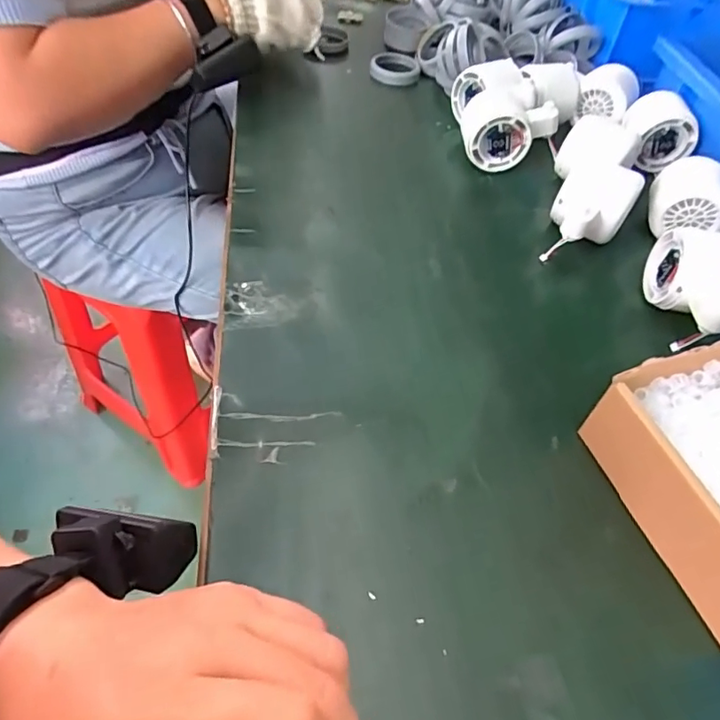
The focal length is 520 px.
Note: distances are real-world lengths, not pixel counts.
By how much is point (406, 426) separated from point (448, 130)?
37.1 centimetres

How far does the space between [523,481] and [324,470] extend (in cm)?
11.3

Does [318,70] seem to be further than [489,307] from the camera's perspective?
Yes

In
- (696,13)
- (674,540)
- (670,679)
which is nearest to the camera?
(670,679)

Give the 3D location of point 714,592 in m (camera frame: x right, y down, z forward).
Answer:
(0.169, 0.111, 0.250)

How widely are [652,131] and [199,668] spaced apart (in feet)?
1.79

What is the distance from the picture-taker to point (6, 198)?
60.4cm

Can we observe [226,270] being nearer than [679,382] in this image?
No

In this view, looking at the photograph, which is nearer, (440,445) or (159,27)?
(440,445)

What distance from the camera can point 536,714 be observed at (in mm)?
227

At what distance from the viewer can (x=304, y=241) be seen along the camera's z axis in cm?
40.2

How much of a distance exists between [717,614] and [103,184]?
26.63 inches

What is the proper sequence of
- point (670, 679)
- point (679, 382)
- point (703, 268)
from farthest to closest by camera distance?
point (703, 268) > point (679, 382) > point (670, 679)

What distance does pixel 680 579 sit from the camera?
0.860ft

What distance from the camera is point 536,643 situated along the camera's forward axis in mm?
246

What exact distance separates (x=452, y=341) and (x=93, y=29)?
1.320ft

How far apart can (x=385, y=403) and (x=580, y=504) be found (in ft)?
0.40

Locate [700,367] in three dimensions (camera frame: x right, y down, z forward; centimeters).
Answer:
(20.0, 0.4, 30.7)

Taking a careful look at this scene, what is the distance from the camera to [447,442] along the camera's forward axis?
309mm

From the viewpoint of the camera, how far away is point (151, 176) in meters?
0.64

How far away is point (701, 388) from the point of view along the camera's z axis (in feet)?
0.99

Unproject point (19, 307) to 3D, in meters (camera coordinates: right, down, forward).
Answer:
(-0.875, -0.135, 1.341)

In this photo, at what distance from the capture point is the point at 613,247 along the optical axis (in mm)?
461
